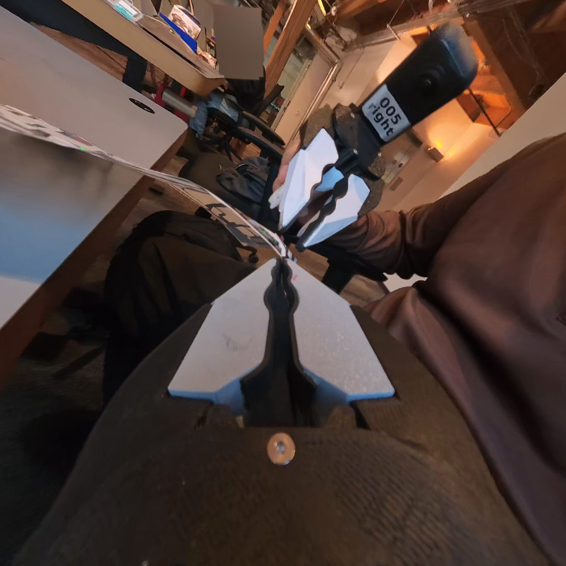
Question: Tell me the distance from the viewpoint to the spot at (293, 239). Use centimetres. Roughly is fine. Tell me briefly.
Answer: In this image, the depth of the spot at (293, 239) is roughly 32 centimetres.

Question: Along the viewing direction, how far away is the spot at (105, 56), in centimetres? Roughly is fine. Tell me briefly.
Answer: The depth of the spot at (105, 56) is 252 centimetres.

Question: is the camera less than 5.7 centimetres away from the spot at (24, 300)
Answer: No

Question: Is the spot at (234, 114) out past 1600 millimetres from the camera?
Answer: Yes

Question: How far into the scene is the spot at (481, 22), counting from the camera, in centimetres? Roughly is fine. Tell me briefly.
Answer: From the lens, the spot at (481, 22) is about 290 centimetres away.

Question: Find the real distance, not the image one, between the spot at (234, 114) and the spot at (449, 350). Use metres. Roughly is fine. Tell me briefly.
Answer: Straight-line distance, the spot at (234, 114) to the spot at (449, 350): 2.90 metres.

